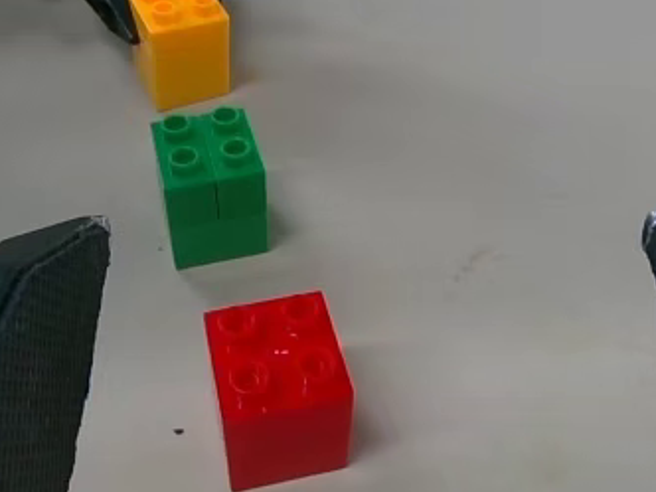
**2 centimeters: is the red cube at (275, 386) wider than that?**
Yep.

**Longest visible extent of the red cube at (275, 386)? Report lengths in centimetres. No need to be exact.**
It's about 4 centimeters long.

